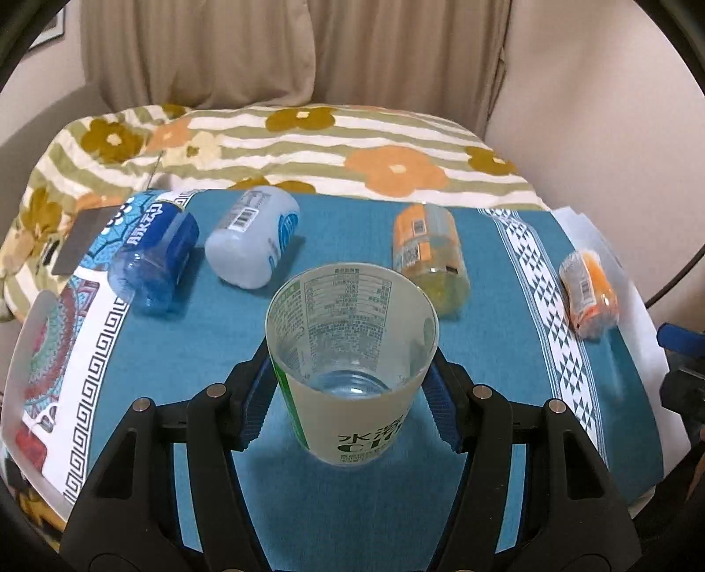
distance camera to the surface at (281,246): 21.1 centimeters.
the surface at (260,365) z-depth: 8.7 centimeters.
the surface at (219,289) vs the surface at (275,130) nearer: The surface at (219,289).
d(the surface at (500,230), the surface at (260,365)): 31.9 centimeters.
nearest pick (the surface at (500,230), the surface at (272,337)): The surface at (272,337).
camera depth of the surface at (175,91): 96.5 centimeters.
